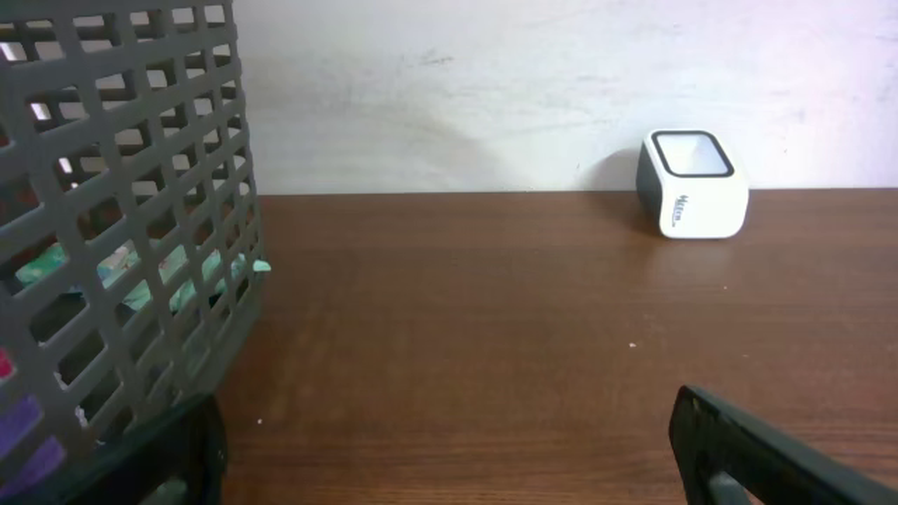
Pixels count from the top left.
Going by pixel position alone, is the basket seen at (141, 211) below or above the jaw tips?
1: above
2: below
1
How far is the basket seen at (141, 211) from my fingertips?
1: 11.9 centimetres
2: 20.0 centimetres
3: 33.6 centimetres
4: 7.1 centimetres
2
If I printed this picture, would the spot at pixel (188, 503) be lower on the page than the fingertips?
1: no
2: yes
2
